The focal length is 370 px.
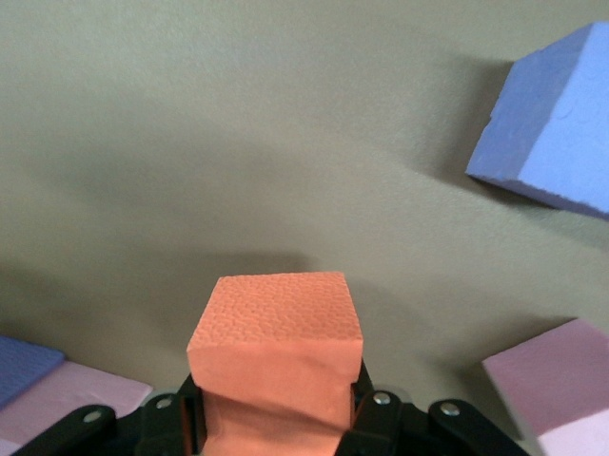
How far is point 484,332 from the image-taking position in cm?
20.9

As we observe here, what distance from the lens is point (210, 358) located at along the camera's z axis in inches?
4.78

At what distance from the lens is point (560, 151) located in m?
0.14

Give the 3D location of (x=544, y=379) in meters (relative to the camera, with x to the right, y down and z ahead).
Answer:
(0.115, 0.073, 0.176)

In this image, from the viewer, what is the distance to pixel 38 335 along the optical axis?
0.757ft

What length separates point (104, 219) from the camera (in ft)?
0.69

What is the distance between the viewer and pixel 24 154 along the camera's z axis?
20.8 centimetres

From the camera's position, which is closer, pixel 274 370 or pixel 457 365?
pixel 274 370

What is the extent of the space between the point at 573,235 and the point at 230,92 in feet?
0.65

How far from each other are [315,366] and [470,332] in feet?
0.41

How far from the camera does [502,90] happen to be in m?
0.18

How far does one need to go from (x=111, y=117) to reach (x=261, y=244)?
107 mm

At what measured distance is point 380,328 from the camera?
21.3 centimetres

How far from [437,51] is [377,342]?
6.33 inches

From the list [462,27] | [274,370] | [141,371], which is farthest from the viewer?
[141,371]

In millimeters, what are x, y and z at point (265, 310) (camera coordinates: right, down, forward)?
(-16, 32, 144)

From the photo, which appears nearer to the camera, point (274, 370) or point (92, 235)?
point (274, 370)

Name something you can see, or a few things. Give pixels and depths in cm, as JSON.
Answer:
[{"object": "orange cube", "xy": [276, 355], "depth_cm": 12.3}]
